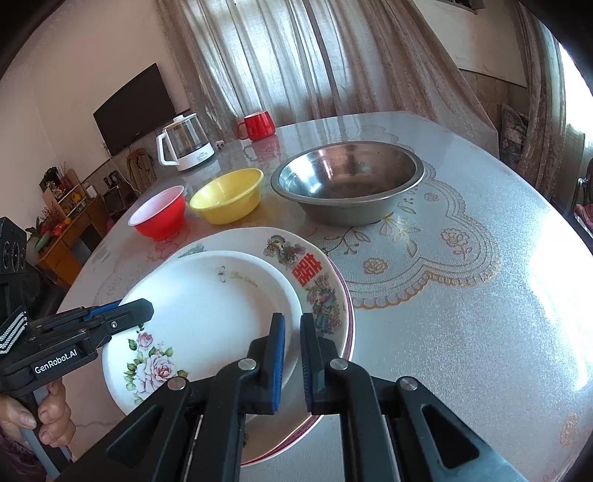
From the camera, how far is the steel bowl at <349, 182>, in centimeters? 28 cm
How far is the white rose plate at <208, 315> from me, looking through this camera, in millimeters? 171 mm
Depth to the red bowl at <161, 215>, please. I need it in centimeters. 30 cm
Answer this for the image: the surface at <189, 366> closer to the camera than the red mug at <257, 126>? Yes
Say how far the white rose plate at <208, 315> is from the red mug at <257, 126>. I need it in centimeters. 64 cm
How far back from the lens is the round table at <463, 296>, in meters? 0.15 m
